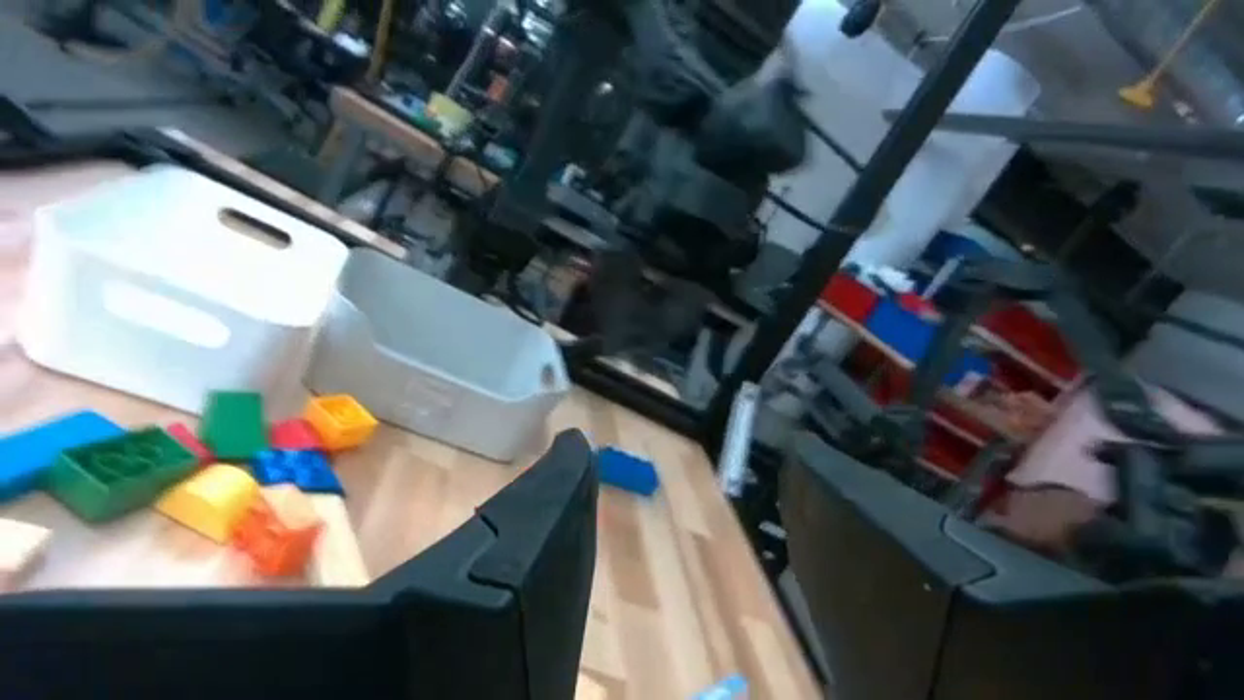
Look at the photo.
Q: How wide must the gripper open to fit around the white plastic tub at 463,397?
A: Just about 18.3 centimeters.
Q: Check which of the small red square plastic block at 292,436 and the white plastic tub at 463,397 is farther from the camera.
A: The white plastic tub, I'd say.
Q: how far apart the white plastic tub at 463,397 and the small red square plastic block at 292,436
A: Roughly 13.2 centimeters.
